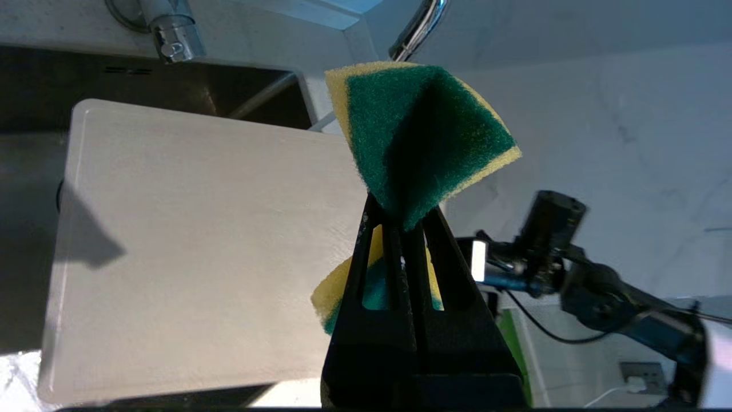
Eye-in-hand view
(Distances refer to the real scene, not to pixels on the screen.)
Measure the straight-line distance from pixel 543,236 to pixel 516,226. 216 mm
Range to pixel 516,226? 589 mm
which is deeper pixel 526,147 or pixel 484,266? pixel 526,147
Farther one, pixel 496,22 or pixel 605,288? pixel 496,22
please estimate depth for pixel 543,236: 381 mm
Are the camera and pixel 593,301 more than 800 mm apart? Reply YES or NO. NO
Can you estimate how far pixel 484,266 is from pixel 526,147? 263 mm
